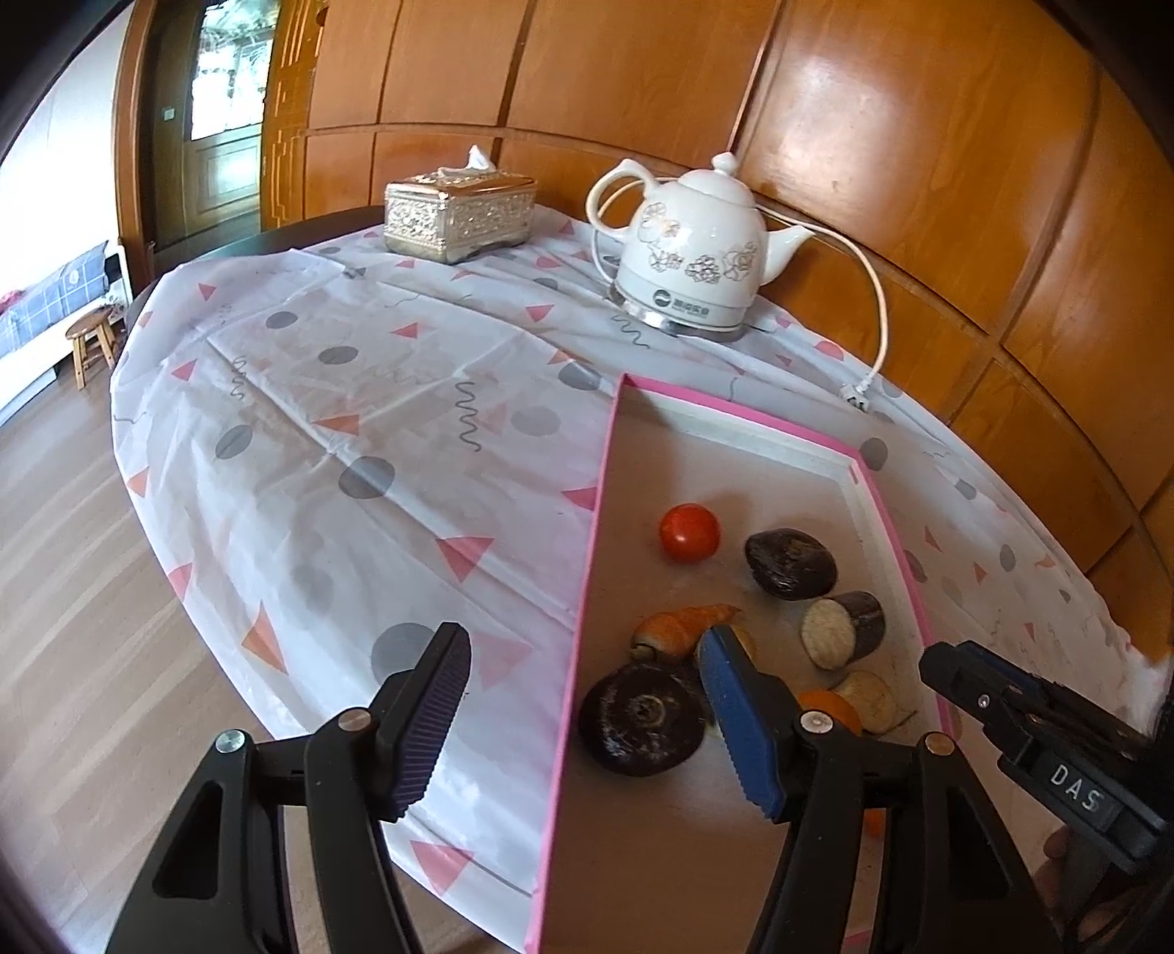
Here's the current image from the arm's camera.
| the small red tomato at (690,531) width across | 2.9cm. |
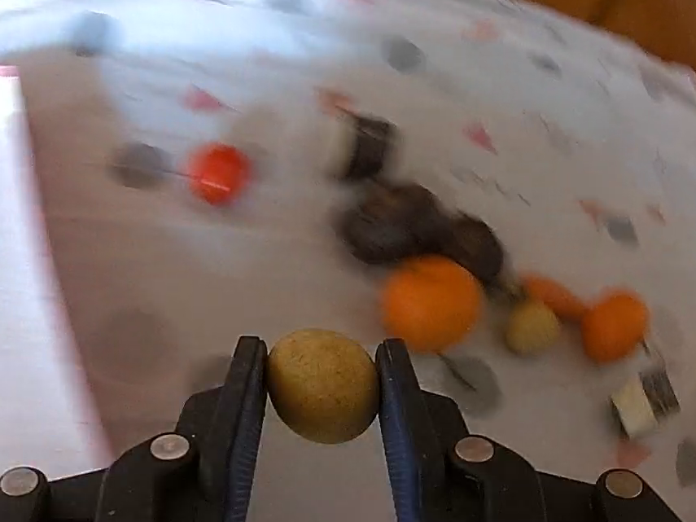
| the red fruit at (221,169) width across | 2.8cm. |
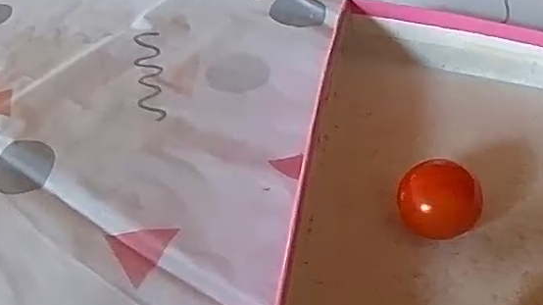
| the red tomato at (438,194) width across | 3.0cm. |
